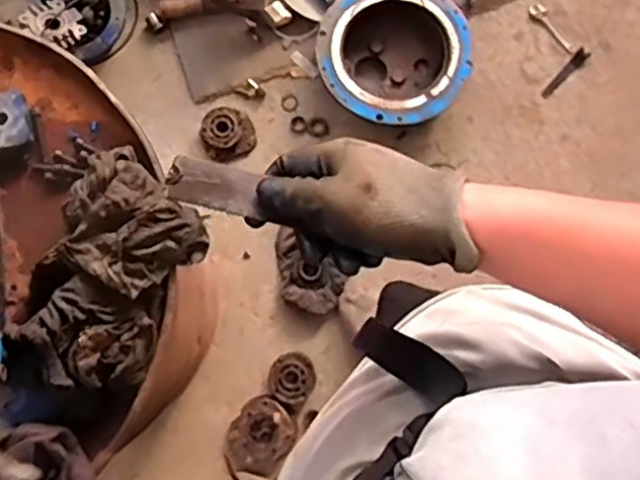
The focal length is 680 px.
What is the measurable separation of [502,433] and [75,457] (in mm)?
416

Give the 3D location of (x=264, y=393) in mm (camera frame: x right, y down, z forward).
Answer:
(-131, 330, 1566)

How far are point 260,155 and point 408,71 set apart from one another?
1.411 feet

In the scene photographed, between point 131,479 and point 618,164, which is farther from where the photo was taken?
point 618,164

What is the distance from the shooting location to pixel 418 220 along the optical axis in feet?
1.460

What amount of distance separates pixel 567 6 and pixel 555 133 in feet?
1.282

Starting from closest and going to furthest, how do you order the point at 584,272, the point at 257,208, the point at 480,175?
the point at 584,272, the point at 257,208, the point at 480,175

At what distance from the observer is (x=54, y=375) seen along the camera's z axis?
62.7 cm

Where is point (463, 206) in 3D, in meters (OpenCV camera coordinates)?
(0.088, -0.024, 0.444)

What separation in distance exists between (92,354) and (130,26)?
1.262 meters

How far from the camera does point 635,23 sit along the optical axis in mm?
1899

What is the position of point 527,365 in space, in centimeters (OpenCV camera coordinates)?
(14.3, 8.4, 52.7)

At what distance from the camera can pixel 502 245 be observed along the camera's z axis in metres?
0.450

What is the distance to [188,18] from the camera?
5.529 ft

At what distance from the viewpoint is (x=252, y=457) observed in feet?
5.078

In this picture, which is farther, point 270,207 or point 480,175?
point 480,175

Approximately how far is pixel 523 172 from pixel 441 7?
18.03 inches

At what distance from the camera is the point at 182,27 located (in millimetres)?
1694

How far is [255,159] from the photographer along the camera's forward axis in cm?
165.4

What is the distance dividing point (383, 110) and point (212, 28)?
0.506 meters

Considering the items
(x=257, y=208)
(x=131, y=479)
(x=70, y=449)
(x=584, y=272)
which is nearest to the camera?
(x=584, y=272)

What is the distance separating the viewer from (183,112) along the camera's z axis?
5.429 ft
